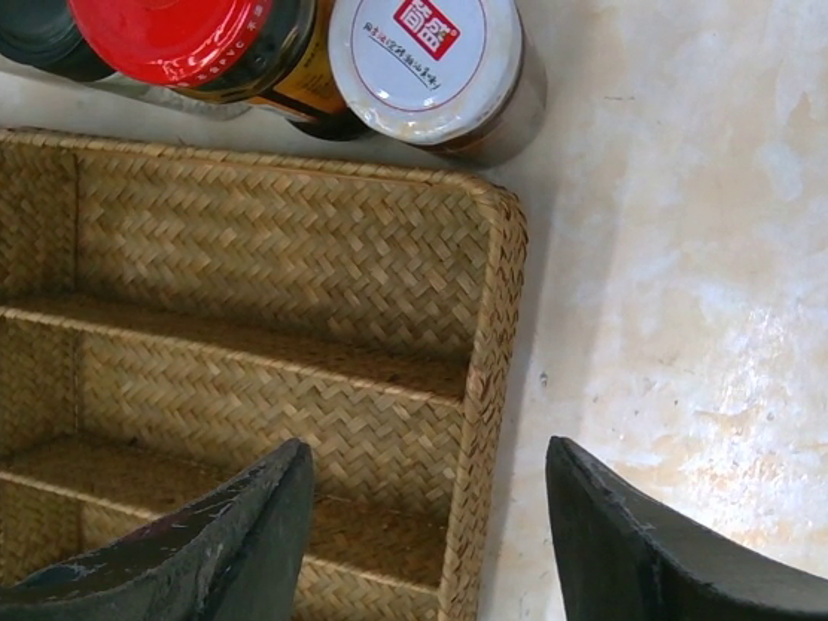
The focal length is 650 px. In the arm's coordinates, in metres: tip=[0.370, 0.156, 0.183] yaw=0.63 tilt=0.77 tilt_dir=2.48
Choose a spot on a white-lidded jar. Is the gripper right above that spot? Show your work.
White-lidded jar: pixel (438, 67)
Going straight down, the gripper lands at: (524, 361)
Gap right in the image ≈ -0.016 m
Gap up in the image ≈ 0.106 m
Image right, in the arm's axes = (cos(yaw), sin(yaw)) = (cos(0.63), sin(0.63)) = (0.808, 0.589)
Image up, in the arm's axes = (-sin(yaw), cos(yaw)) = (-0.589, 0.808)
Move = gap right · image right + gap up · image up = -0.016 · (0.808, 0.589) + 0.106 · (-0.589, 0.808) = (-0.075, 0.076) m
Goal = tip + move = (0.370, 0.156) + (-0.075, 0.076) = (0.295, 0.232) m
Distance to move = √((-0.075)² + 0.076²) = 0.107 m
Lined up (within 0.02 m)? 0.107 ≥ 0.02, so no
